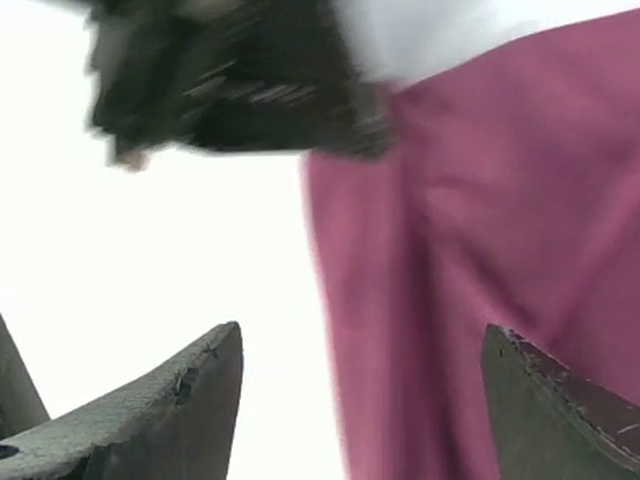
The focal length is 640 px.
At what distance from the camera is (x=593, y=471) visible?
0.074 m

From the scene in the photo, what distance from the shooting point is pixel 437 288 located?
0.231m

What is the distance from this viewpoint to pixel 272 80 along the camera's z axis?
18.6 centimetres

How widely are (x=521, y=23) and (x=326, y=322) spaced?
0.439 feet

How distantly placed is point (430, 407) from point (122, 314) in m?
0.133

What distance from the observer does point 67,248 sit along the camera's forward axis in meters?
0.278

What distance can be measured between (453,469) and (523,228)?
92mm

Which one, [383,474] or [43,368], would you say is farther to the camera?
[43,368]

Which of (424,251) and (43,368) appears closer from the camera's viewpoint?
(424,251)

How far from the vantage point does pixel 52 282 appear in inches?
10.99

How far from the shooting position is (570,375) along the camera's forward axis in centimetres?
10.6

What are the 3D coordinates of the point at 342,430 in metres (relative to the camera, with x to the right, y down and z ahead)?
(0.009, 0.073, 0.242)

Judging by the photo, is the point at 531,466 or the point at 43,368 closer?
the point at 531,466

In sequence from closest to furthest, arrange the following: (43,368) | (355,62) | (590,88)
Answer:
1. (355,62)
2. (590,88)
3. (43,368)

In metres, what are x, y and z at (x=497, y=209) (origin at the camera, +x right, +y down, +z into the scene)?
(0.065, -0.011, 0.230)

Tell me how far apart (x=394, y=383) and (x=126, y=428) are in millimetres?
152

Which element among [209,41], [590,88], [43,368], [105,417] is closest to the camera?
[105,417]

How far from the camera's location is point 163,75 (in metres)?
0.159

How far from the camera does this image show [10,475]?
0.063 m

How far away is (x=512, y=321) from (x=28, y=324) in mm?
203

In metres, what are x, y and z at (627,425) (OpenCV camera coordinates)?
(0.042, 0.025, 0.083)

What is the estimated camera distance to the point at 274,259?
0.255m

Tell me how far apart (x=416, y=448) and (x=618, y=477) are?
0.169 metres
